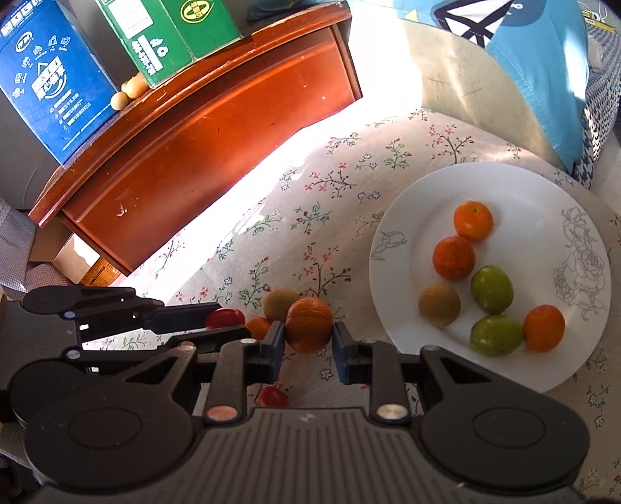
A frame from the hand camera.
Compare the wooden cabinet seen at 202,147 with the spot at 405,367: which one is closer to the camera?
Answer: spot at 405,367
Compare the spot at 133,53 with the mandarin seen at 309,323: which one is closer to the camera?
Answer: mandarin seen at 309,323
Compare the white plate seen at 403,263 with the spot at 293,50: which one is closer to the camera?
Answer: white plate seen at 403,263
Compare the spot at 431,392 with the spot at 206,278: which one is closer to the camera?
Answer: spot at 431,392
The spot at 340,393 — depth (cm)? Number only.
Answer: 18.4
